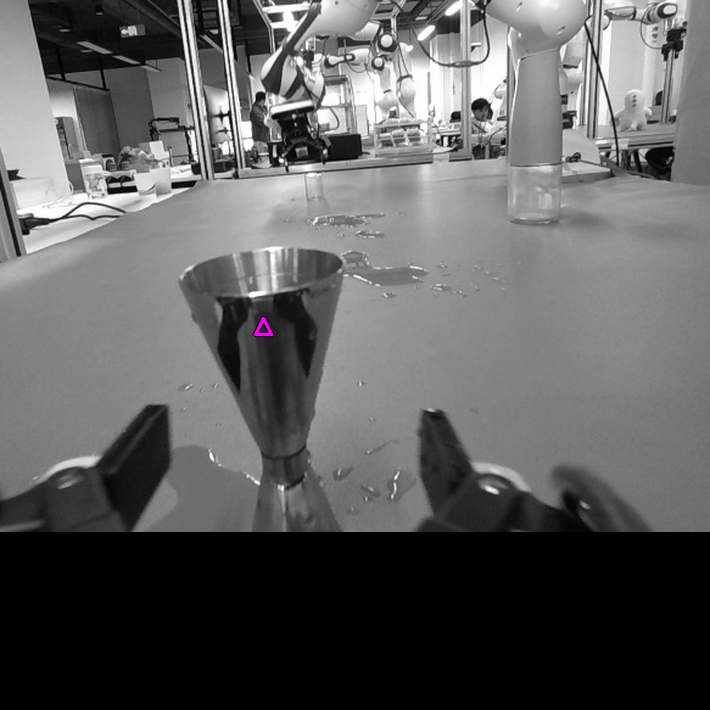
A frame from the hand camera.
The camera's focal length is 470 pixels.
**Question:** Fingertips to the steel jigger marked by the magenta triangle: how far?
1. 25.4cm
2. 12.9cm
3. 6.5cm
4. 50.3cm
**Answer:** 3

